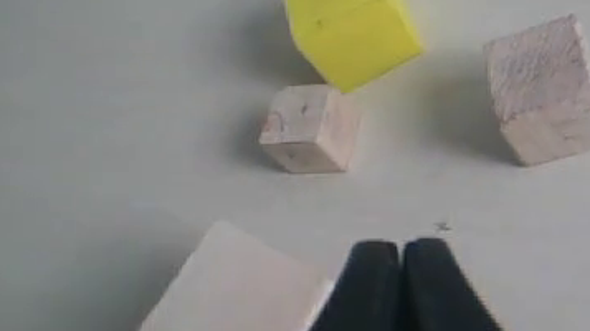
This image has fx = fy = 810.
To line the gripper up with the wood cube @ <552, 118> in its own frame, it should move 8.2 cm right and 8.8 cm down.
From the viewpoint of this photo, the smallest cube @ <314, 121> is 46.9 cm away.
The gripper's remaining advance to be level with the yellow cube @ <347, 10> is 35.4 cm.
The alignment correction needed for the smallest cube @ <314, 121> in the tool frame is 4.1 cm left and 11.6 cm down.
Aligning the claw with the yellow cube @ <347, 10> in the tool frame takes 2.2 cm left and 5.7 cm down.
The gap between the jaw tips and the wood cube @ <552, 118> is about 29.3 cm.
